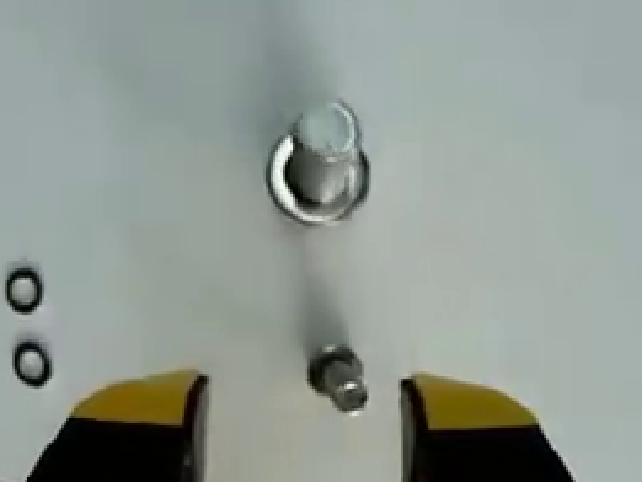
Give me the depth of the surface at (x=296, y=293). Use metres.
~0.194 metres.
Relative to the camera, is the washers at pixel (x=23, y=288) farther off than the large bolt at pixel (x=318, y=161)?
Yes.
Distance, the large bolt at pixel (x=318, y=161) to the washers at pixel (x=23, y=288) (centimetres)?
~13.6 centimetres.
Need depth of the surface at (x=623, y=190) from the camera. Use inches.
~8.1 inches.
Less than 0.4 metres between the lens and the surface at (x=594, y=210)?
Yes.
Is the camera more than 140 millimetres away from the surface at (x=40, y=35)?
Yes.
